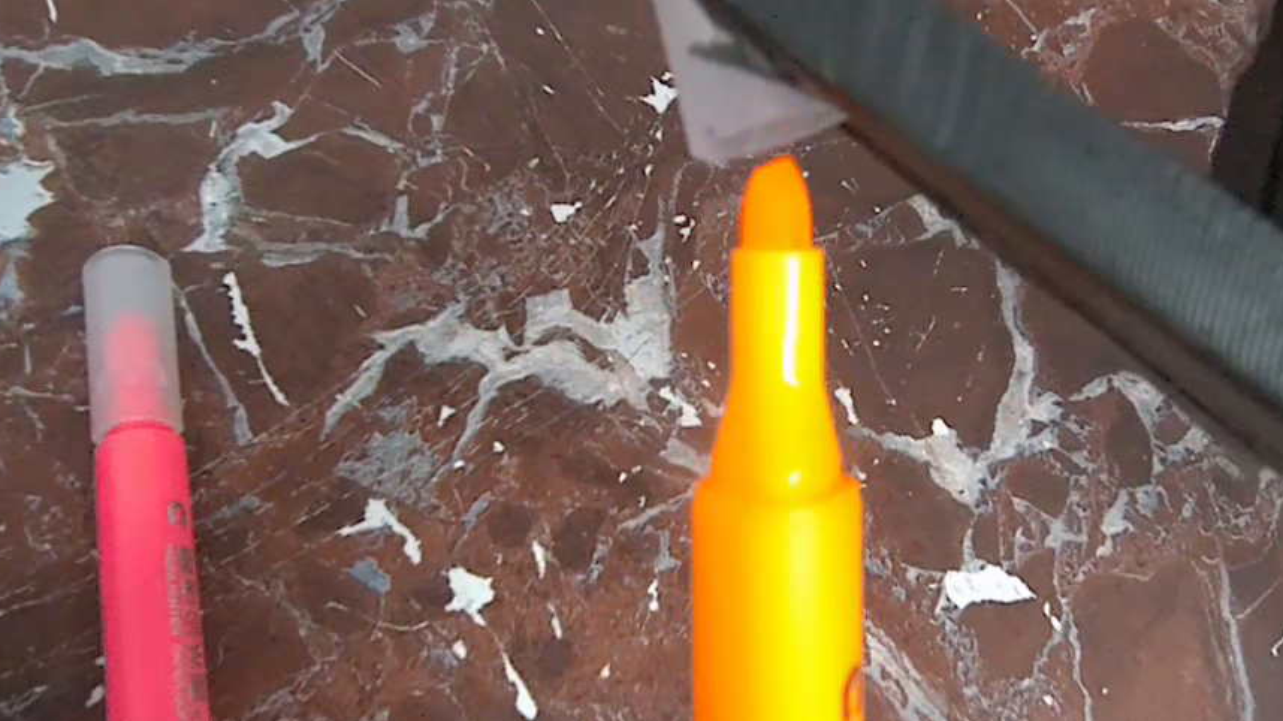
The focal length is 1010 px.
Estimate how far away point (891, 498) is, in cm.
26.9
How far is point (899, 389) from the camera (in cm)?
28.4
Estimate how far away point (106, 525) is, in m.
0.19
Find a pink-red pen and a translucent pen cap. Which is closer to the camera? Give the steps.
Pink-red pen: at (156, 679), depth ≈ 17.8 cm
Translucent pen cap: at (126, 280), depth ≈ 20.5 cm
Depths: 17.8 < 20.5
Answer: pink-red pen
